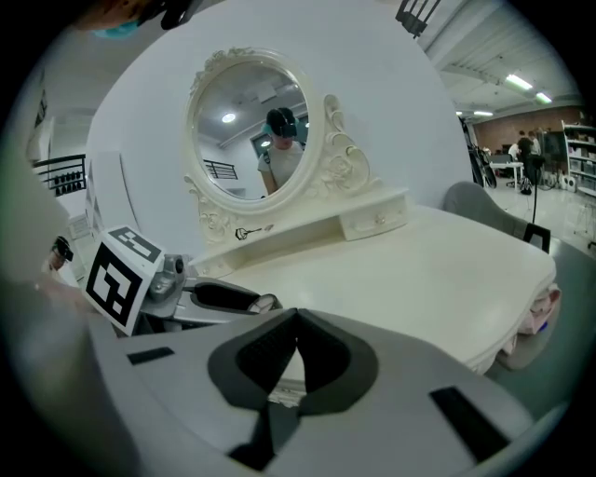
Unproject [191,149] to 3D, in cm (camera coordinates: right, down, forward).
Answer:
(-43.7, -35.8, 41.9)

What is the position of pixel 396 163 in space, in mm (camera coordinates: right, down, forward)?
(299, -238, 361)

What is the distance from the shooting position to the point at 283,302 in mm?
227

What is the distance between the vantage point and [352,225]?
1.079 ft

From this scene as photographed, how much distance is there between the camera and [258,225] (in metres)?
0.488

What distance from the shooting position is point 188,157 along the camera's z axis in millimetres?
424

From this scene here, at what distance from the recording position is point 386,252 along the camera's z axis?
0.244m

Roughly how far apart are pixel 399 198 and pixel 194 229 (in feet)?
2.675

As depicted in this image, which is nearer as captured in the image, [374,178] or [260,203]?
[374,178]

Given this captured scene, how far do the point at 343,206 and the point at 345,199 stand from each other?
79mm

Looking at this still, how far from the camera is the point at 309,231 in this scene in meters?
0.443

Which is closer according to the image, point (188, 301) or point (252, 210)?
point (188, 301)

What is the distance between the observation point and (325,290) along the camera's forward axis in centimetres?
21.9

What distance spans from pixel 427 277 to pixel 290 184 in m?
0.404

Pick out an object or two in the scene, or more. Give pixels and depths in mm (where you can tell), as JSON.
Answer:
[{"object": "oval mirror", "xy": [250, 140]}, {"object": "small shelf drawer", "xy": [378, 219], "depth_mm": 305}]

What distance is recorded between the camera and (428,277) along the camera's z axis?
0.150 m

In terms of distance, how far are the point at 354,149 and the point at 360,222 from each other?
0.224 metres

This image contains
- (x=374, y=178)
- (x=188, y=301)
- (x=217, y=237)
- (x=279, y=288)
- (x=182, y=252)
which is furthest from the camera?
(x=182, y=252)
